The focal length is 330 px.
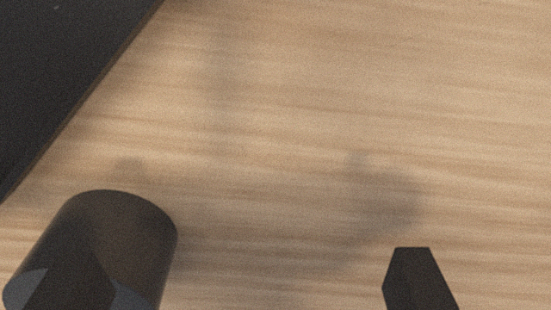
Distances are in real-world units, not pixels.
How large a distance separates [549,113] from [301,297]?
0.165m

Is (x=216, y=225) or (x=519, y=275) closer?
(x=216, y=225)

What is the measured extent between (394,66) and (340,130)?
0.107 feet

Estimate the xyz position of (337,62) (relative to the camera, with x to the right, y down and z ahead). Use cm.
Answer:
(2.3, -3.4, 12.3)

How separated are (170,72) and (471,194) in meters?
0.151

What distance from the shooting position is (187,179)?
154 mm

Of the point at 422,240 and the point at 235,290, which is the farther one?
the point at 235,290

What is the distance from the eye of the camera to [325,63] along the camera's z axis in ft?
0.404

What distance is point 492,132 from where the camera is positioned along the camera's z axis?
143 mm

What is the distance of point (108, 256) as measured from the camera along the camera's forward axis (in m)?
0.130

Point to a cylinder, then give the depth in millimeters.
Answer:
(116, 241), 136 millimeters

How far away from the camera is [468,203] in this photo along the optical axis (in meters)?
0.167

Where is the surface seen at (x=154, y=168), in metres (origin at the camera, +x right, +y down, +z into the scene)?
(-0.055, 0.006, 0.150)

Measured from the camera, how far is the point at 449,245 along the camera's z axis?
0.612 ft

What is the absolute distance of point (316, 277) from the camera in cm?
20.1

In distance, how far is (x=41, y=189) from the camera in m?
0.156

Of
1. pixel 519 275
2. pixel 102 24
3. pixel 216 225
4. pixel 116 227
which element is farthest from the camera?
pixel 519 275

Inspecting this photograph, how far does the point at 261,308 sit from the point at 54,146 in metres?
0.157
